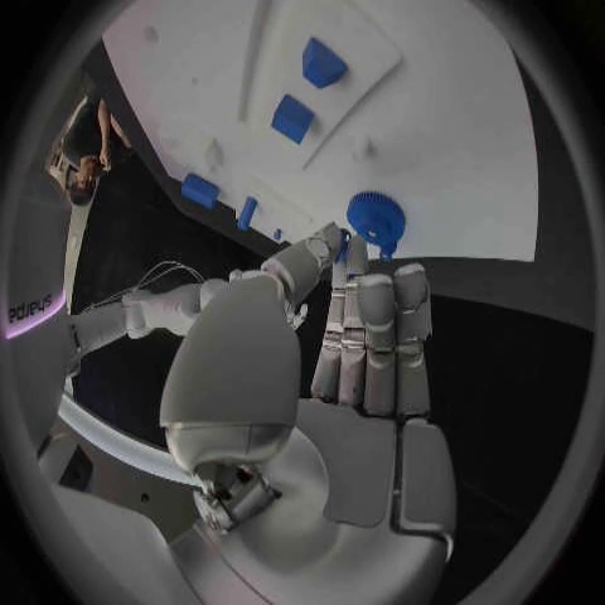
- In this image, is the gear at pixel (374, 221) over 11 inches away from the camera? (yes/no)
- No.
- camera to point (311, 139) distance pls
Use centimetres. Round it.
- 10 centimetres.
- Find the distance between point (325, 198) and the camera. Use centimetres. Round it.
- 17 centimetres.
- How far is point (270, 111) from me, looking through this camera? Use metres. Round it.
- 0.09 metres.
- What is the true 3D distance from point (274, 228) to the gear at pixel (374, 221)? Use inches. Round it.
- 8 inches.
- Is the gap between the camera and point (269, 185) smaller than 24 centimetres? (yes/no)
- Yes.
